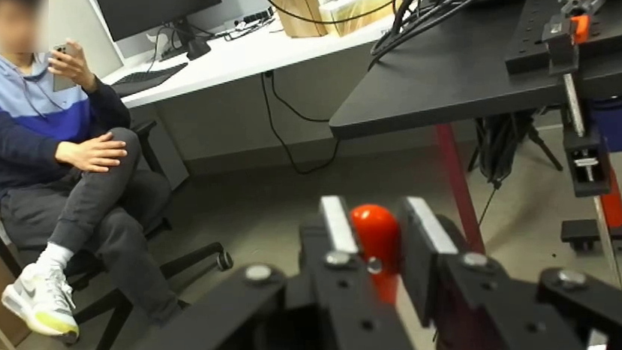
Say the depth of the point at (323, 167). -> Along the camera's viewing axis, the point at (323, 167) is 2.739 meters out.
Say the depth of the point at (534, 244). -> Along the camera's viewing axis, the point at (534, 244) is 1.712 meters out.
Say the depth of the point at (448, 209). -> Along the camera's viewing axis, the point at (448, 209) is 2.011 meters out.
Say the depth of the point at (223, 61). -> Along the camera's viewing axis, the point at (223, 61) is 1.918 meters out.
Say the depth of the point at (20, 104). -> Along the camera's viewing axis, the point at (20, 104) is 1.761 meters out.
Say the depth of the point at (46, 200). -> Along the camera's viewing axis, the point at (46, 200) is 1.615 meters out.
